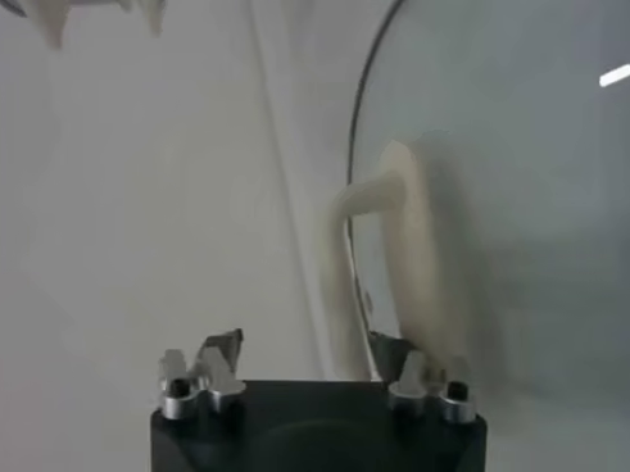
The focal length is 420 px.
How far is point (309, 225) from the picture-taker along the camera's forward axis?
48.7cm

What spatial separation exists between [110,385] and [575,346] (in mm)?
512

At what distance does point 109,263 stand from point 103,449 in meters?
0.23

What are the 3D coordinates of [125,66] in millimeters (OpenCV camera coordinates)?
(-255, -228, 550)

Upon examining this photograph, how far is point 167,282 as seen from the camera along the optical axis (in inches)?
21.11

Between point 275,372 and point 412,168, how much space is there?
0.41 metres

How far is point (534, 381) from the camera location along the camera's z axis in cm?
18.7

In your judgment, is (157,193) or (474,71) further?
(157,193)

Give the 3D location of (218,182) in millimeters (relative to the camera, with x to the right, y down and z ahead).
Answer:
(-131, -72, 568)

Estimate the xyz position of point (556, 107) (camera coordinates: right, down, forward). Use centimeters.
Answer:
(8.4, -4.5, 15.2)

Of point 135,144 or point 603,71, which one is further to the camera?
point 135,144

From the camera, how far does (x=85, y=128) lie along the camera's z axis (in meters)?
0.53

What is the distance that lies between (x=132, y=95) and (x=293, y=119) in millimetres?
238

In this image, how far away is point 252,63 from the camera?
598 millimetres

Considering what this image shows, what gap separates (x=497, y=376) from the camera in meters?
0.21

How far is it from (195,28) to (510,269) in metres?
0.56

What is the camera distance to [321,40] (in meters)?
0.34

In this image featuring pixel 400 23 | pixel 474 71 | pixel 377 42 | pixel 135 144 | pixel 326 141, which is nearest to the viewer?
pixel 474 71

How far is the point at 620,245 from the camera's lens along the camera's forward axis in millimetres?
140

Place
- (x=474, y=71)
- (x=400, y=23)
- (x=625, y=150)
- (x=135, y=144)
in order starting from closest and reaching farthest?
(x=625, y=150) < (x=474, y=71) < (x=400, y=23) < (x=135, y=144)

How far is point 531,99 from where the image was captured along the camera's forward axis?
0.16 m

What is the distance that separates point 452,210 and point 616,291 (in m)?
0.09
